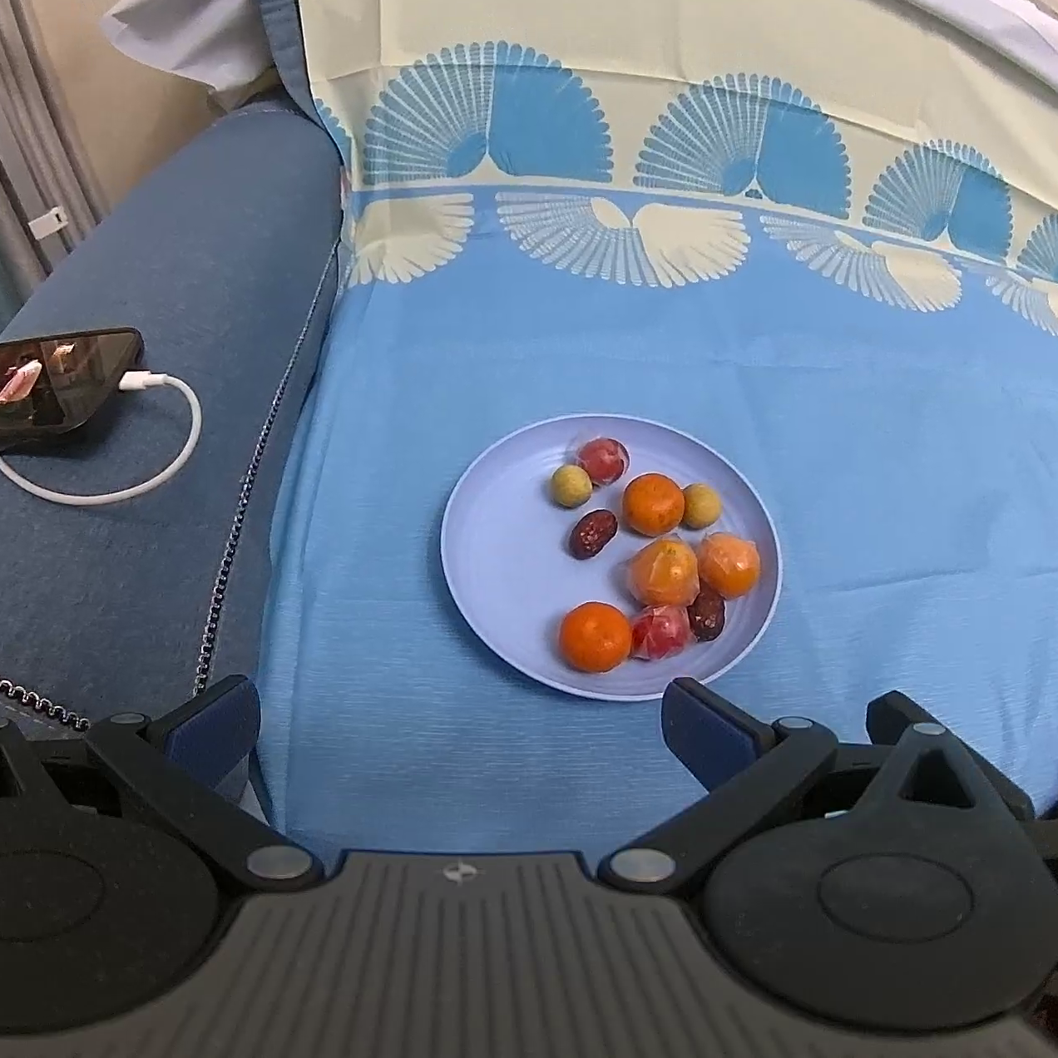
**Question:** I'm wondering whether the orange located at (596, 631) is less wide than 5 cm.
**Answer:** yes

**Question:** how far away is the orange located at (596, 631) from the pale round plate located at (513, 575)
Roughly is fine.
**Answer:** Just about 7 cm.

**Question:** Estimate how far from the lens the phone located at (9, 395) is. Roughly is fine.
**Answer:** Maybe 24 cm.

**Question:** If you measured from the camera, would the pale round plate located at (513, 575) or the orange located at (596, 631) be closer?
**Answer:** The orange, it seems.

